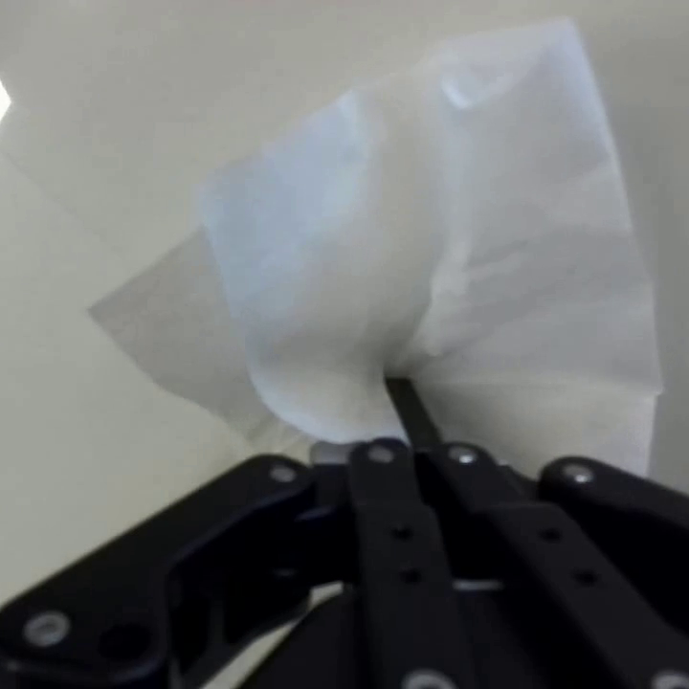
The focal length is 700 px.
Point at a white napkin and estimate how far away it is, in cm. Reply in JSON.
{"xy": [425, 256], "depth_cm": 16.3}
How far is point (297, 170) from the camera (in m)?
0.165
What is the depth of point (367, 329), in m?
0.167
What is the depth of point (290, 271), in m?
0.169
